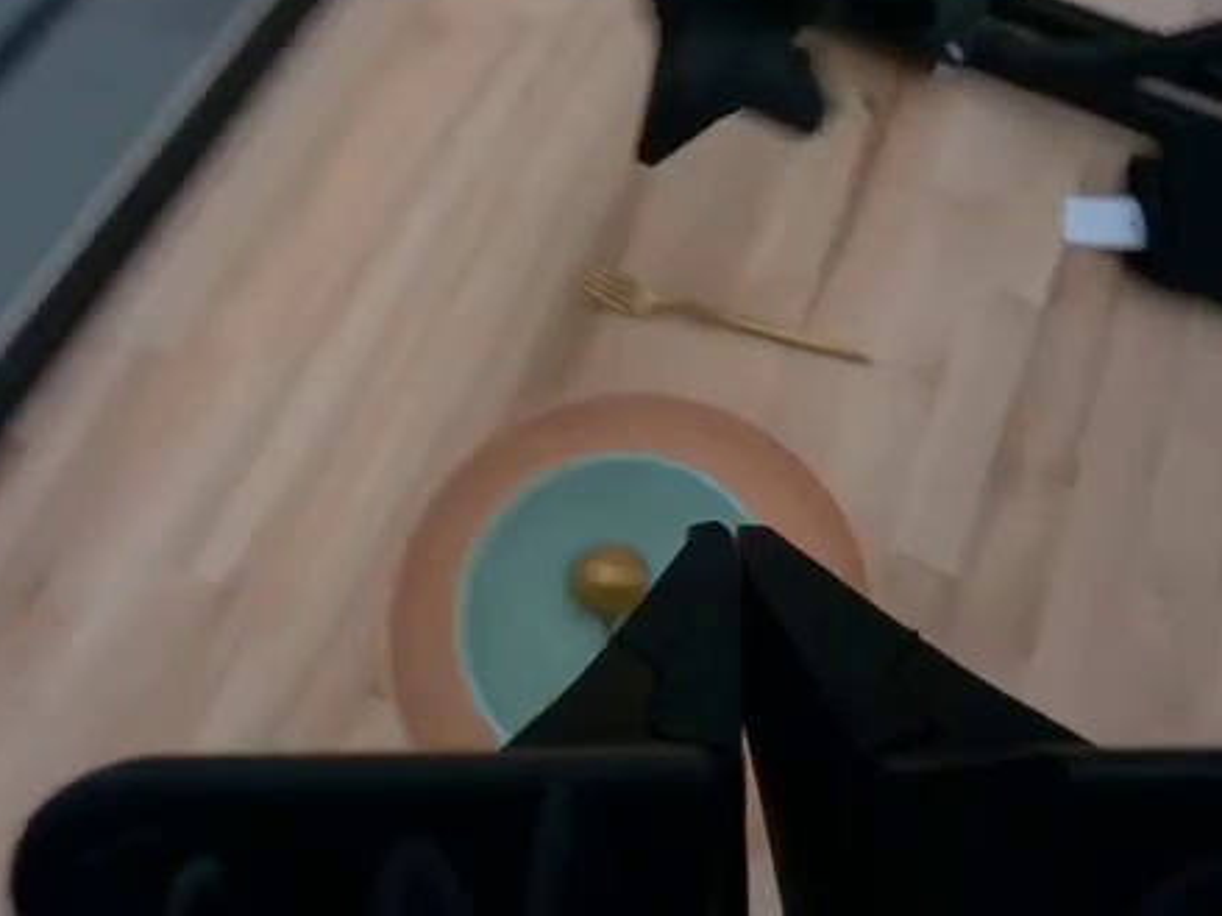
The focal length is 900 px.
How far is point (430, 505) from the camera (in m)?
0.471
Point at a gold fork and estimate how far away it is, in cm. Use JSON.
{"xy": [616, 290], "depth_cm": 55.8}
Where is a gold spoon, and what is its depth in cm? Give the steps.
Location: (611, 577)
Edge pixels: (582, 607), (635, 554)
Size in the image = sqrt((635 - 582)^2 + (607 - 554)^2) = 75 px
Real size ≈ 3.9 cm
Distance = focal length * real size / size in the image = 900 * 3.9 / 75 = 46.8 cm
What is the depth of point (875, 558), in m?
0.511
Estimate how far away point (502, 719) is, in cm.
40.0
